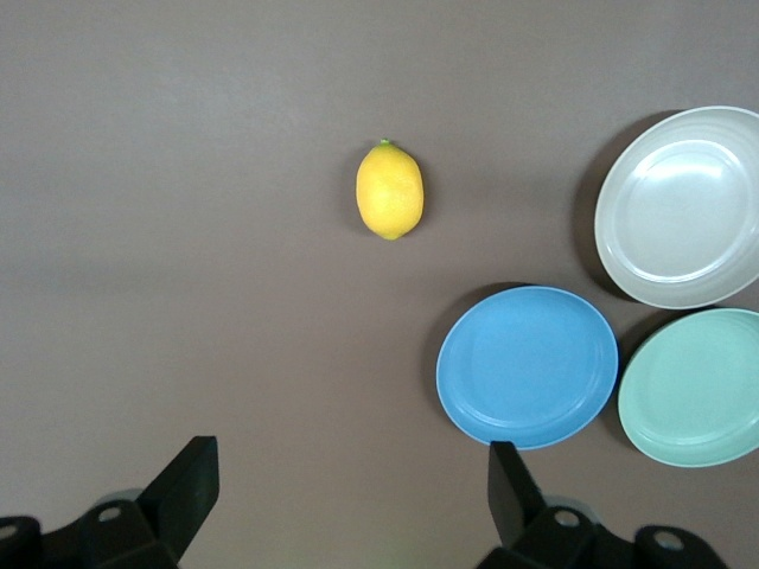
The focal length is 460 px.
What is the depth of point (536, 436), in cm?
53.4
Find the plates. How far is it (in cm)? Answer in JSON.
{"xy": [682, 208], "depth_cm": 46.4}
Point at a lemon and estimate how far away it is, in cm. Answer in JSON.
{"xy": [389, 192], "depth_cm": 41.5}
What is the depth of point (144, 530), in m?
0.102
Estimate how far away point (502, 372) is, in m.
0.522
